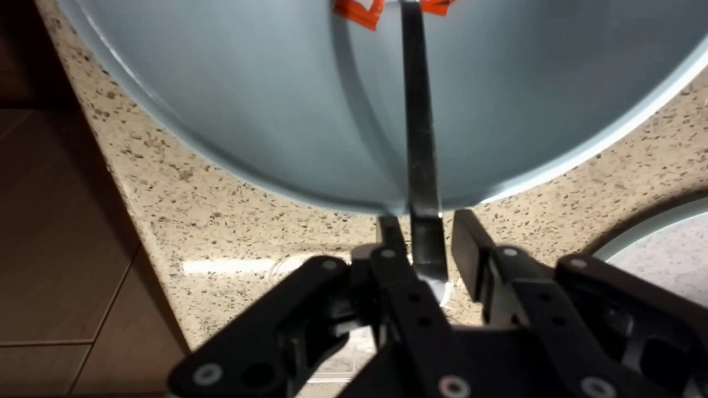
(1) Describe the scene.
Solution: A black gripper is at the bottom of the view, with a long, dark, shiny handle between its fingers. The handle extends over a large blue-grey bowl with some orange pieces at the top of the view. The bowl sits on a beige speckled counter, with part of another round dish at the right and brown tiles at the left.
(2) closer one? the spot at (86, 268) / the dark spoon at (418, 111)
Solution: The dark spoon at (418, 111)
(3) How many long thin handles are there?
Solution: Just one.
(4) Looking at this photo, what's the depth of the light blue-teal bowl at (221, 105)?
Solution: 14.6cm
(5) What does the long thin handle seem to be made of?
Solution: It seems to be made of shiny metal.
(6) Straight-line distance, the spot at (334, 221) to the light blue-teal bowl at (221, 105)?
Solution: 13.4cm
